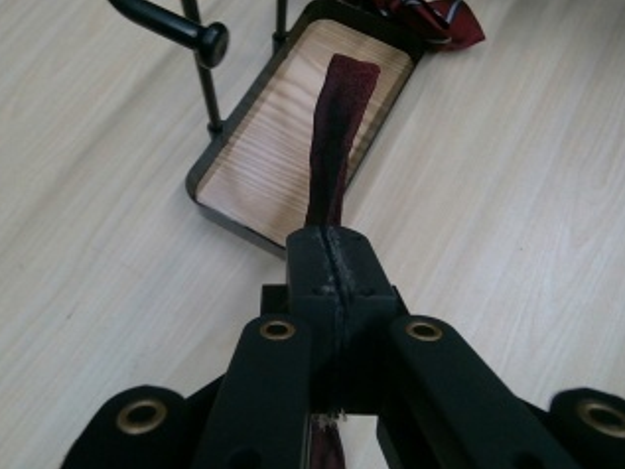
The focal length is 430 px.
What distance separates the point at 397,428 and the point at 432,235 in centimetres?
24.7

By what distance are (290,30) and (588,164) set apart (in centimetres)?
24.8

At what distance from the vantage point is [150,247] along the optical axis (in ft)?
0.97

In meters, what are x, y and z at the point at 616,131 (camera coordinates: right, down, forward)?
(0.234, -0.080, 0.343)

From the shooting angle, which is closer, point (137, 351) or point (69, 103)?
point (137, 351)

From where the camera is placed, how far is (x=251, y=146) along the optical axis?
31.4 centimetres

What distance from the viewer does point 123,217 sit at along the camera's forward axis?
0.30 meters

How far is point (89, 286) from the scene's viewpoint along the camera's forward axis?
284 millimetres

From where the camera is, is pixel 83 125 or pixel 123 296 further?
pixel 83 125

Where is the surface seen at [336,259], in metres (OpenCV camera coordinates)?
(0.005, 0.006, 0.100)

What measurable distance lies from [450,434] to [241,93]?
32.6 centimetres

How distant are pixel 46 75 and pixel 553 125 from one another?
409 mm

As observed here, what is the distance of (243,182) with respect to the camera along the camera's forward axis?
30.5 centimetres

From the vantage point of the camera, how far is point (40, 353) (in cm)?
26.9

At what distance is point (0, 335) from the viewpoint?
271 millimetres

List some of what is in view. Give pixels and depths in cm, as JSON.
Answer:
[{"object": "dark strap", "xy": [338, 117], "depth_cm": 13.1}]

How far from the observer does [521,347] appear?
0.29 metres

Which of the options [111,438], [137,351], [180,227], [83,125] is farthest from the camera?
[83,125]
